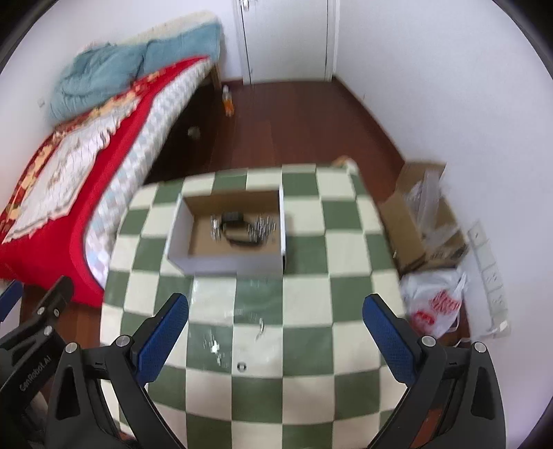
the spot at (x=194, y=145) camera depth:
1249 millimeters
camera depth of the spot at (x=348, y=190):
423 millimeters
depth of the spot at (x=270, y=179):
448 millimeters
